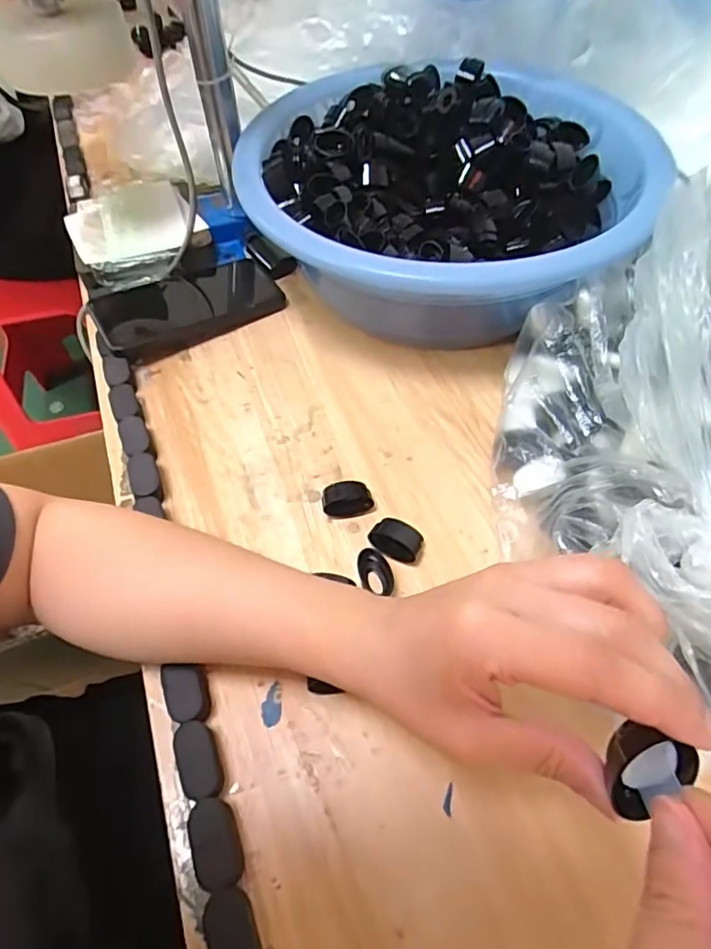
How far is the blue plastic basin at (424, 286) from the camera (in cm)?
48.6
